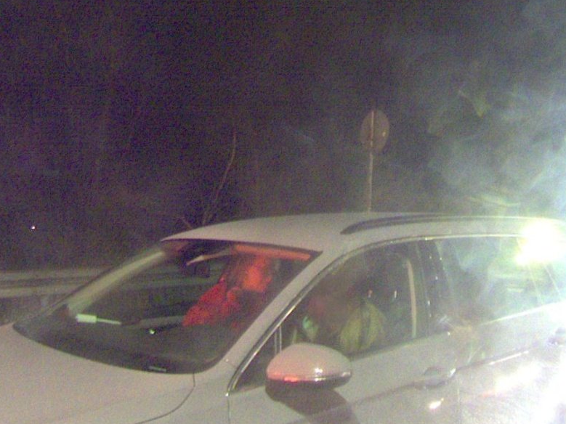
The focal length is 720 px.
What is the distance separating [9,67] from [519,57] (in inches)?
691

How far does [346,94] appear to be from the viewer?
2358cm

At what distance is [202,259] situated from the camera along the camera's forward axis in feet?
10.3

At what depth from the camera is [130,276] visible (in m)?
3.55

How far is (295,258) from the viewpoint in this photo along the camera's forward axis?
3.00 meters

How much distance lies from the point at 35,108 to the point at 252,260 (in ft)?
53.0

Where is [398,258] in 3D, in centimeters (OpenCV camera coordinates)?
(49, 19, 307)

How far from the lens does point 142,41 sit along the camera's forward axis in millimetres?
16645

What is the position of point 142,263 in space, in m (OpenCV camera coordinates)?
(-0.71, 0.25, 3.60)

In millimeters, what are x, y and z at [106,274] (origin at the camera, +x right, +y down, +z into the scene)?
(-874, 296, 3550)

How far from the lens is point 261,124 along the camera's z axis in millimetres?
16497

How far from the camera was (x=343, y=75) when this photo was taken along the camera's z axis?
2386 centimetres

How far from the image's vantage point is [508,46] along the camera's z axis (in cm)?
2617

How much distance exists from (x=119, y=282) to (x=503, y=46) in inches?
990

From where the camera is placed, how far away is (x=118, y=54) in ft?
55.2

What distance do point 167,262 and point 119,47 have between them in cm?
1411
